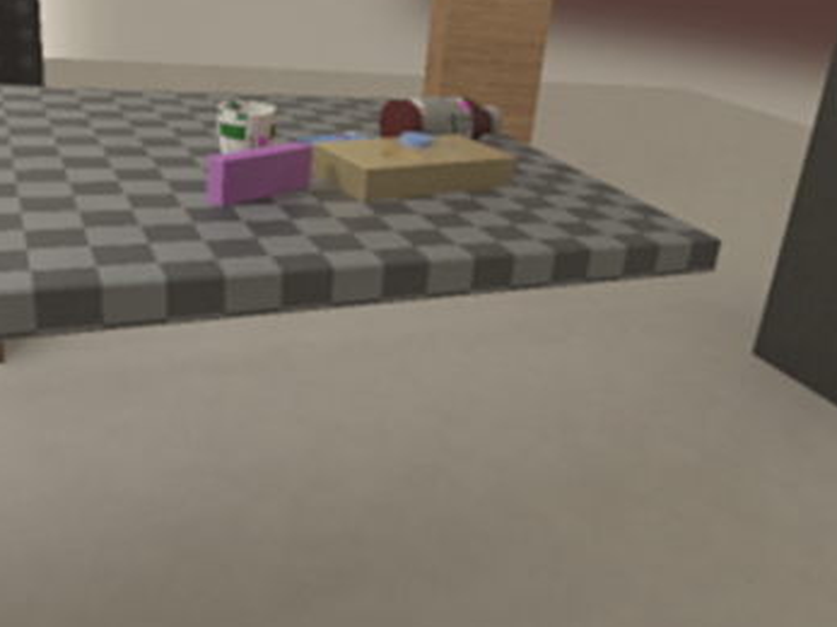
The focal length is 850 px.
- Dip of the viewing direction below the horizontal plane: 24 degrees
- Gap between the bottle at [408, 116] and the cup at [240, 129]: 138 millimeters
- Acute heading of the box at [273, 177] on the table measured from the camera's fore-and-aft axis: 34 degrees
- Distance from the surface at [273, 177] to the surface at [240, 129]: 65 millimeters
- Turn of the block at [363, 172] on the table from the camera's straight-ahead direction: 51 degrees
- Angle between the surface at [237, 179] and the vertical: 0 degrees
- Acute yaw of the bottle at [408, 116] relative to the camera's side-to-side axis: 39 degrees
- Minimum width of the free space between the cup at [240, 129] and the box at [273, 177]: 32 millimeters
